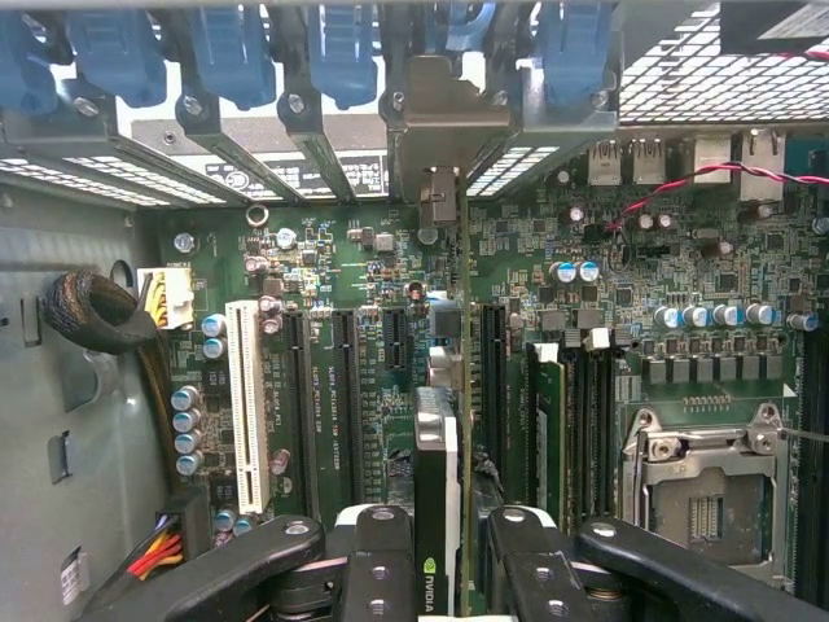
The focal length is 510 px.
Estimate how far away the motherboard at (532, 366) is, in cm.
22.1
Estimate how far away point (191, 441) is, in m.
0.21
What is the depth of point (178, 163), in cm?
13.1
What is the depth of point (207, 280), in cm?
20.9
